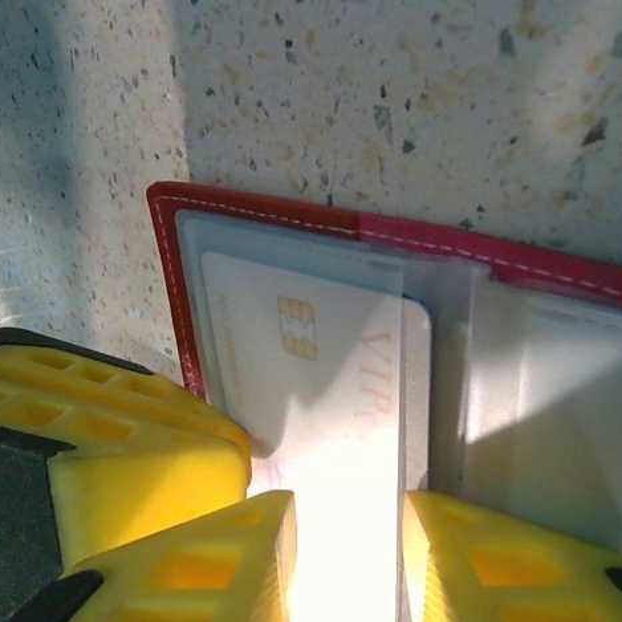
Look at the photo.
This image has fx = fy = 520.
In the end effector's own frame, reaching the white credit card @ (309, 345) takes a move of 0.008 meters to the left, 0.026 meters up and 0.016 meters forward.
